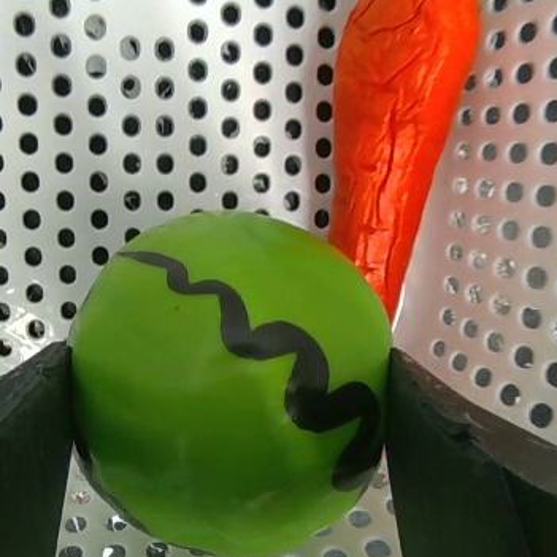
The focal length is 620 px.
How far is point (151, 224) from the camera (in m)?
0.202
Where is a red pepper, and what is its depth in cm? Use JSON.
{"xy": [411, 34], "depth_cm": 16.6}
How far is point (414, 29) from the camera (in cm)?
16.6
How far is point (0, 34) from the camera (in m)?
0.187
